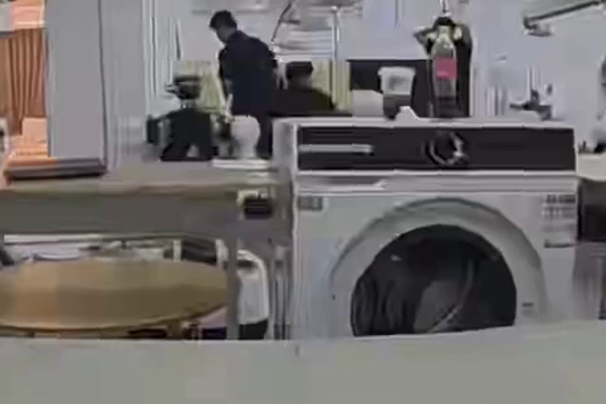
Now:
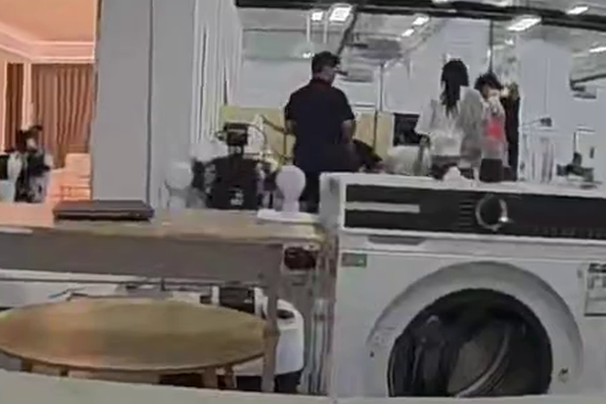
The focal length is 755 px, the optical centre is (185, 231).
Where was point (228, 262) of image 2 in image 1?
[187, 215]
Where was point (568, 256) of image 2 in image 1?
[525, 188]
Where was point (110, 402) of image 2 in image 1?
[69, 359]
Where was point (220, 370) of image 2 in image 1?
[184, 322]
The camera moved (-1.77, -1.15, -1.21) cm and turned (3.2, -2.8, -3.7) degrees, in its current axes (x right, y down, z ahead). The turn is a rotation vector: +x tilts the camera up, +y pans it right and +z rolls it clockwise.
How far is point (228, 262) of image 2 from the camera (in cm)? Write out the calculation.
In image 1: (187, 215)
Lens distortion: small
With the camera's turn undone = (187, 215) rotated by (-3.2, 2.8, 3.7) degrees = (224, 259)
Parallax in x = 224 - 228 = -4 px, too small to triangulate
Estimated depth ~ 155.7 cm
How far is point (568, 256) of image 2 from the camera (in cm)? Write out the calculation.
In image 1: (525, 188)
Lens distortion: too large to triangulate
Estimated depth ~ 135.4 cm
